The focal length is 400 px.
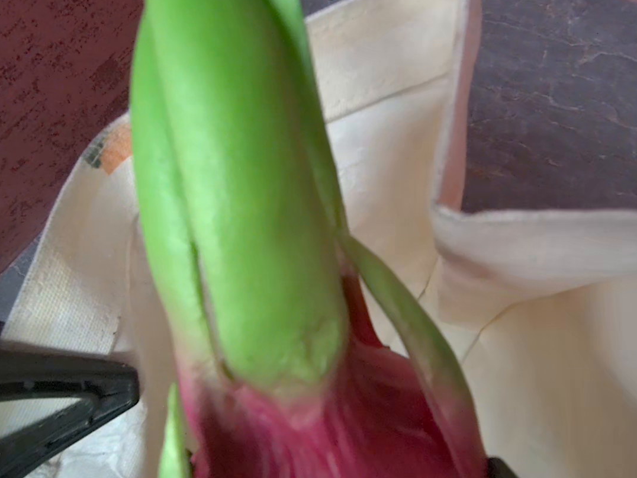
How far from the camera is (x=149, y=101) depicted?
67mm

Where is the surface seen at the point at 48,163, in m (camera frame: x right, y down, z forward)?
(-0.325, -0.084, 0.499)

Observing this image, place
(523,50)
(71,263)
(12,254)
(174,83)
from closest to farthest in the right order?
1. (174,83)
2. (71,263)
3. (523,50)
4. (12,254)

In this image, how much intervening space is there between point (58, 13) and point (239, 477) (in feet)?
1.684

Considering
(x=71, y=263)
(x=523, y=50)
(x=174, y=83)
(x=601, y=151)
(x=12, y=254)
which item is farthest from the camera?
(x=12, y=254)

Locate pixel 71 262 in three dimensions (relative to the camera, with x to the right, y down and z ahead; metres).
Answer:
(-0.081, 0.008, 0.135)

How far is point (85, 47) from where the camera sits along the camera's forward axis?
0.468m

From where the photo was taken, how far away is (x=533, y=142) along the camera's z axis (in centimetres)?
38.9

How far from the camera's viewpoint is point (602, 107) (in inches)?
15.27

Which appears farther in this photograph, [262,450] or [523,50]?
[523,50]

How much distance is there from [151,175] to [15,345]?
0.102 metres

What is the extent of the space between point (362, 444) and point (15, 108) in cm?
52.6

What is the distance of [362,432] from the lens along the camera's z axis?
2.68 inches

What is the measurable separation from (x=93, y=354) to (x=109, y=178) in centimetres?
5.7

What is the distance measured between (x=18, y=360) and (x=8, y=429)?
33 millimetres

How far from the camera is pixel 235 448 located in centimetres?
6.7

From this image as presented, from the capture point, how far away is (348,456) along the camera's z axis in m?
0.066

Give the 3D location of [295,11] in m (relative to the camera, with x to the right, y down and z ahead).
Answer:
(-0.004, -0.034, 0.066)

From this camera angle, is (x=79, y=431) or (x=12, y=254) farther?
(x=12, y=254)

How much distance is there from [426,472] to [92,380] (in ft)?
0.380

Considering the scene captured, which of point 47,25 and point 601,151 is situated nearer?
point 601,151

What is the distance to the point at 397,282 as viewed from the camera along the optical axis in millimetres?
72

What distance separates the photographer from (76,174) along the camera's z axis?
5.39 inches
